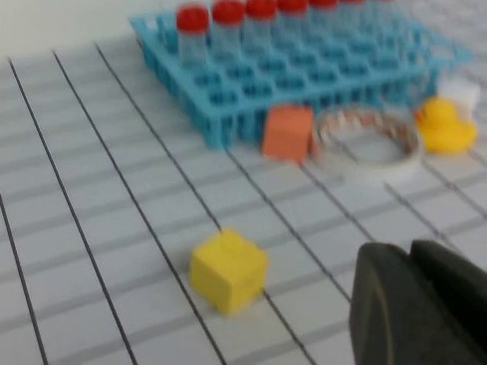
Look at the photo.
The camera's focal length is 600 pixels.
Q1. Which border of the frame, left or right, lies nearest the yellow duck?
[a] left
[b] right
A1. b

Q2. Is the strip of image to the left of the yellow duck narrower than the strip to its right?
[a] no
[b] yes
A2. a

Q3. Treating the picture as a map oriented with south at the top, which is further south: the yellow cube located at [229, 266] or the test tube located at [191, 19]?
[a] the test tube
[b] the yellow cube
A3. a

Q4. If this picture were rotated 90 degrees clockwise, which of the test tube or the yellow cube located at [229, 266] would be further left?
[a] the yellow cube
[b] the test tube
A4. a

